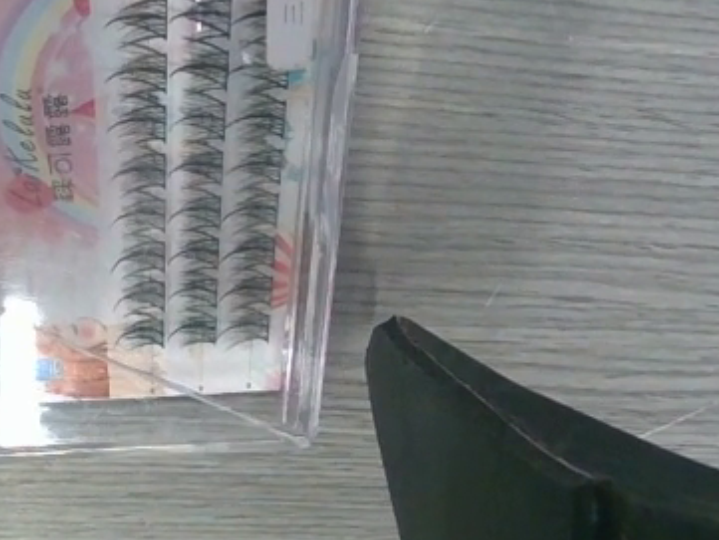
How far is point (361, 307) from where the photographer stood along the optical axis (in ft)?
0.527

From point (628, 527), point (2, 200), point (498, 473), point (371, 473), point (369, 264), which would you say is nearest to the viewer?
point (628, 527)

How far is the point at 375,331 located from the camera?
0.154 meters

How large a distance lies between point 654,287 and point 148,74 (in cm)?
10.5

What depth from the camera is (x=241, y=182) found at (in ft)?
0.438

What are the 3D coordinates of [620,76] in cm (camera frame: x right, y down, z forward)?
(4.0, -3.0, 14.6)

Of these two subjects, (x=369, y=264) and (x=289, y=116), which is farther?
(x=369, y=264)

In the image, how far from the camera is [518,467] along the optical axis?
0.095 meters

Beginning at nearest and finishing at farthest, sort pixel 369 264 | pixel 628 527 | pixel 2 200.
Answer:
1. pixel 628 527
2. pixel 2 200
3. pixel 369 264

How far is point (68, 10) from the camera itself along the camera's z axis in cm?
11.0

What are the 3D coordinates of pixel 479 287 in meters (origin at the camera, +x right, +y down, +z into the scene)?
(0.021, 0.003, 0.165)

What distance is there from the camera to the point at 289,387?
166 mm

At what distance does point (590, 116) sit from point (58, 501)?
0.124m

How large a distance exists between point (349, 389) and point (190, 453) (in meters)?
0.034

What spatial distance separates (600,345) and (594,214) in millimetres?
32

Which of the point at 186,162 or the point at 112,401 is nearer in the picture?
the point at 186,162

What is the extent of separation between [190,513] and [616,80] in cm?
11.7

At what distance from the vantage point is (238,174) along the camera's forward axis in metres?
0.133

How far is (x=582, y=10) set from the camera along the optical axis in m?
0.137

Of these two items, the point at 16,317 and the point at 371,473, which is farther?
the point at 371,473

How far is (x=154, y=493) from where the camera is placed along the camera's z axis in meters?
0.177

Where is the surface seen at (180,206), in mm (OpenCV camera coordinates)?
(-28, -10, 132)
